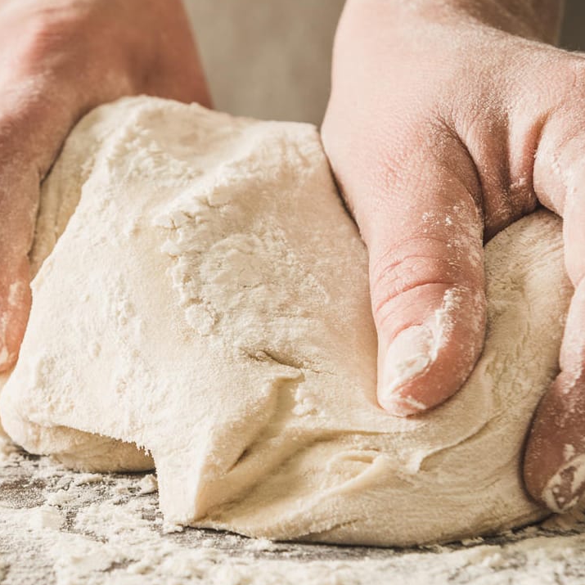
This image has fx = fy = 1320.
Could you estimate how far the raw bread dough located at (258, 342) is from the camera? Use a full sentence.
The raw bread dough located at (258, 342) appears at a camera distance of 38.9 centimeters.
